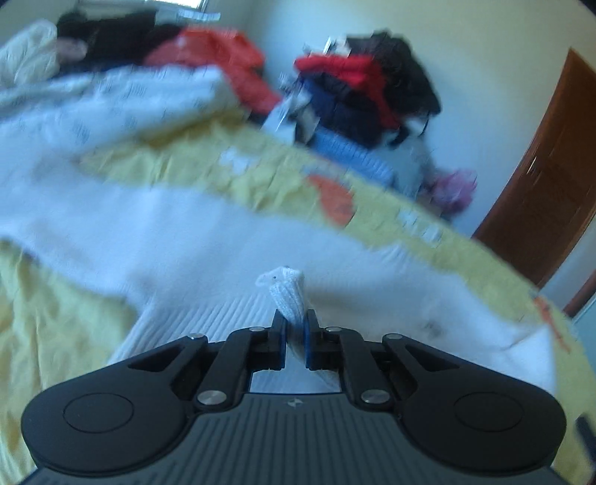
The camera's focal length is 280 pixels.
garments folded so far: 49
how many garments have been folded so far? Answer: 49 garments
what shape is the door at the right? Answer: a tall rectangle
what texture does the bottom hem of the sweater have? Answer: ribbed
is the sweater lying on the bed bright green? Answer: no, it's white
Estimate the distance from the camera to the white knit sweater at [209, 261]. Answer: 0.231 m.
